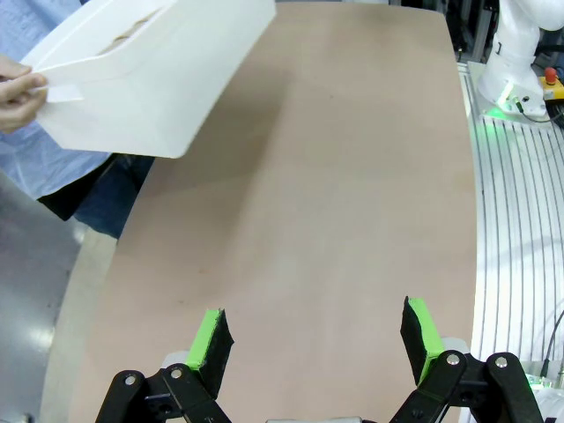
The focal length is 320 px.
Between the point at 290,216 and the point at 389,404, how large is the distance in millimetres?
318

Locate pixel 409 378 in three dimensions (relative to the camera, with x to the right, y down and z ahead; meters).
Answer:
(0.169, 0.215, 0.366)

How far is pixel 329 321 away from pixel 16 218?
8.914 ft

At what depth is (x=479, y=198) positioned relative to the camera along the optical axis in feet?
1.988

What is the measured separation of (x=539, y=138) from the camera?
25.16 inches

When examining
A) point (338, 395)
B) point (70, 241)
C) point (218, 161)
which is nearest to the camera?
point (338, 395)

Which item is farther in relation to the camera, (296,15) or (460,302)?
(296,15)

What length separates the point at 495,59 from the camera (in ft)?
2.031

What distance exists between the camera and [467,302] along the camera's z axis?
1.294 feet

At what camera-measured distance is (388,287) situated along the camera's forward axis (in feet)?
1.405

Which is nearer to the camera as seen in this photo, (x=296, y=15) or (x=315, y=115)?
(x=315, y=115)

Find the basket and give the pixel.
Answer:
[151,79]

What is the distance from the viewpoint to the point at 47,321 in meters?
1.518

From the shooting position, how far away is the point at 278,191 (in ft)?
1.737

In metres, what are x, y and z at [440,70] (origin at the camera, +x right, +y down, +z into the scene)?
(0.353, -0.329, 0.603)

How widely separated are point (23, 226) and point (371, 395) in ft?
8.646

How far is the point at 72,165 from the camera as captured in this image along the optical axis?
0.521 metres

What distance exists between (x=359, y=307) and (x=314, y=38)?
25.42 inches
